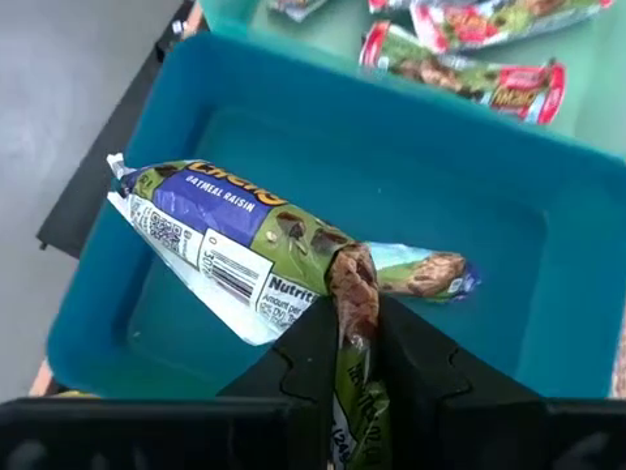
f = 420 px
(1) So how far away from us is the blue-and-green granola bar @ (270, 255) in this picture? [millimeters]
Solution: 110 millimeters
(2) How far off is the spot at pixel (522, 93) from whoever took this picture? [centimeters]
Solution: 26.7 centimeters
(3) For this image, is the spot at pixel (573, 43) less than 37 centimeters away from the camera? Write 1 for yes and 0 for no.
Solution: 1
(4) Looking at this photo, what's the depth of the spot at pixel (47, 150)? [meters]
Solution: 1.169 meters
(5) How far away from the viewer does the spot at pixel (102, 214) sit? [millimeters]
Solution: 207 millimeters
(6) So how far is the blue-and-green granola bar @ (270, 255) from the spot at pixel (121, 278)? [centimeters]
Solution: 15.5 centimeters
